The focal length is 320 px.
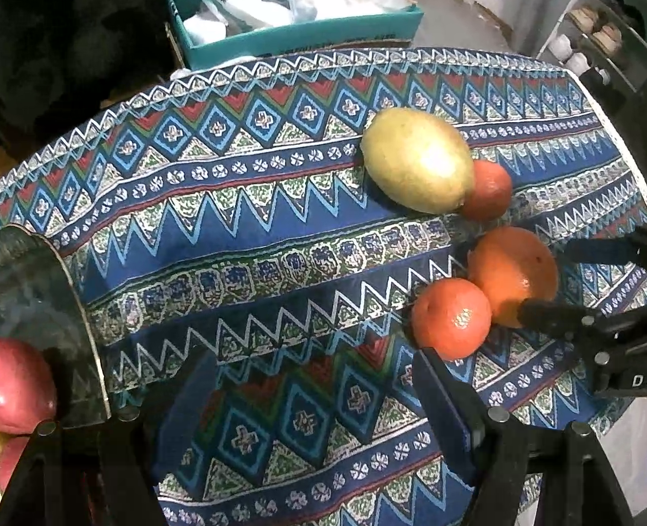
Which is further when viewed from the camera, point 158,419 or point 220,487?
point 220,487

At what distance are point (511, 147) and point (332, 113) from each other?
185 millimetres

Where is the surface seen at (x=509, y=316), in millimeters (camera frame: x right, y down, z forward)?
(114, 32, 167)

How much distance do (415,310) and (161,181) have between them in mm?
182

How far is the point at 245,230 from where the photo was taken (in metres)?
0.190

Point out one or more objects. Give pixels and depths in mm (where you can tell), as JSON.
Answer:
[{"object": "teal box", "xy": [299, 30], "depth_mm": 313}, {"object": "glass bowl", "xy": [14, 279]}]

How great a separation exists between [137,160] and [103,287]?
0.092 metres

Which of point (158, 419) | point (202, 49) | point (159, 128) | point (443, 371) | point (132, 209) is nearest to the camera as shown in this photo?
point (158, 419)

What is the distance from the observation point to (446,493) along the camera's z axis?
0.471 feet

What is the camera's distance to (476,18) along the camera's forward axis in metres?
1.067

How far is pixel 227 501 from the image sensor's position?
0.125m

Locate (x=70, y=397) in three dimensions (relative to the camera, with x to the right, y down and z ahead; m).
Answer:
(-0.173, 0.093, 0.149)

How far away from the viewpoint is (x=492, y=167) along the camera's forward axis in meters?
0.199

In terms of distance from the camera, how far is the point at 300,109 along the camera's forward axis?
0.231m

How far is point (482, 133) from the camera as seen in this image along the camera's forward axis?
260mm

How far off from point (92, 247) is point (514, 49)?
1636 millimetres

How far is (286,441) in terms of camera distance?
146 mm

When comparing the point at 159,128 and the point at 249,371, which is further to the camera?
the point at 159,128
